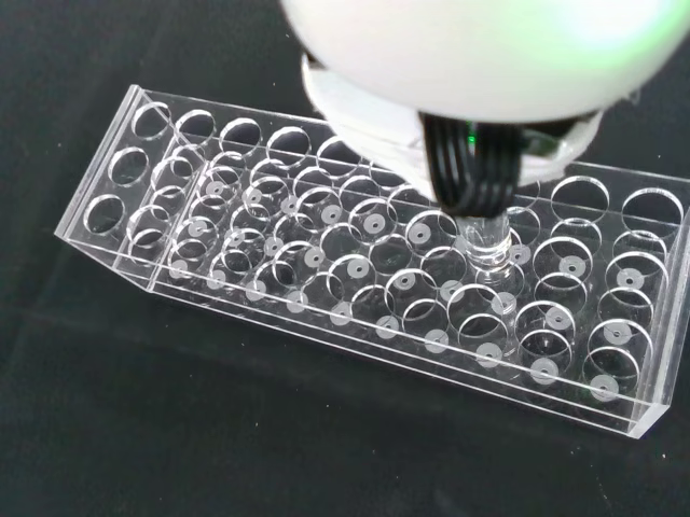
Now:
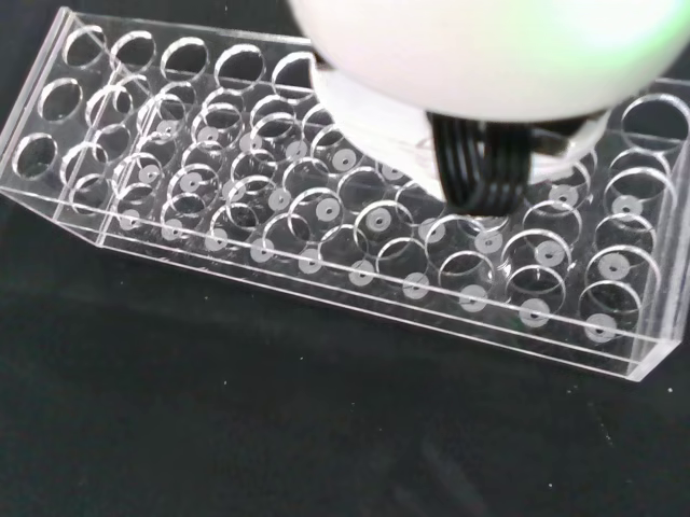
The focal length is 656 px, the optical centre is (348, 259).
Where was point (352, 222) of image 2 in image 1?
[382, 284]
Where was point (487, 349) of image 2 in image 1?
[499, 402]
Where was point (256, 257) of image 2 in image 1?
[291, 309]
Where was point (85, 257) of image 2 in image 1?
[137, 303]
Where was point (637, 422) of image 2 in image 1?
[635, 479]
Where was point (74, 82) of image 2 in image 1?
[141, 151]
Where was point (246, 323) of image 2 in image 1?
[279, 369]
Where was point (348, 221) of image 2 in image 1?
[379, 282]
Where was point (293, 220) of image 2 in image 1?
[330, 279]
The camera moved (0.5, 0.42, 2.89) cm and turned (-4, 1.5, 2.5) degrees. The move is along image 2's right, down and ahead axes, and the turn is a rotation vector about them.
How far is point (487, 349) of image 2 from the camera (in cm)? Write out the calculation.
Match in image 1: (499, 402)
Lens distortion: small
With the camera's turn undone = (499, 402) rotated by (4, -1.5, -2.5) degrees = (484, 348)
Disparity in x = 484 - 487 = -3 px, too small to triangulate
Depth by eye ≈ 24.8 cm
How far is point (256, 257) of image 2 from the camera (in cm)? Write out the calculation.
Match in image 1: (291, 309)
Lens distortion: small
With the camera's turn undone = (291, 309) rotated by (4, -1.5, -2.5) degrees = (275, 266)
Disparity in x = 275 - 256 = 19 px
Pixels from centre = 275 - 348 = -73 px
Depth = (focal length × move right - pixels from centre × move ahead) / disparity = (656 × 0.5 - (-73) × 2.89) / 19 = (328 - (-210.97)) / 19 = 538.97 / 19 = 28.4 cm
